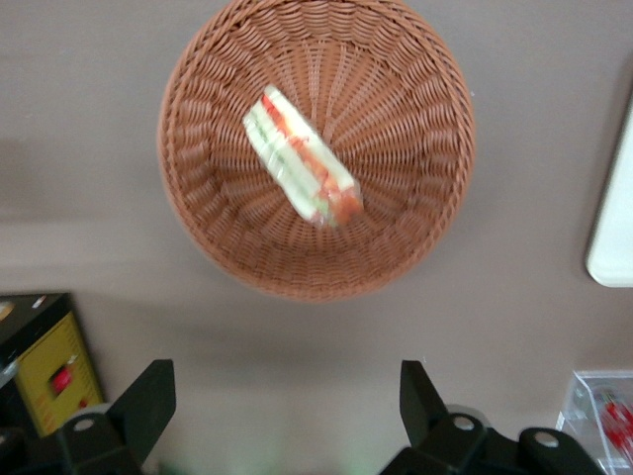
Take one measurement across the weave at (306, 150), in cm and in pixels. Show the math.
Real size ≈ 28.9 cm
Opposite edges: (158, 150), (473, 150)
Size in the image = 473 - 158 = 315 px
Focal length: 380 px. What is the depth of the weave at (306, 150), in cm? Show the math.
Depth = focal length * real size / size in the image = 380 * 28.9 / 315 = 34.9 cm
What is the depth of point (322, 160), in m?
0.302
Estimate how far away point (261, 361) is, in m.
0.510
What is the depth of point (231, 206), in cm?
41.7
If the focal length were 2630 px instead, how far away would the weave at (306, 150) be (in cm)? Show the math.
Depth = focal length * real size / size in the image = 2630 * 28.9 / 315 = 241.3 cm
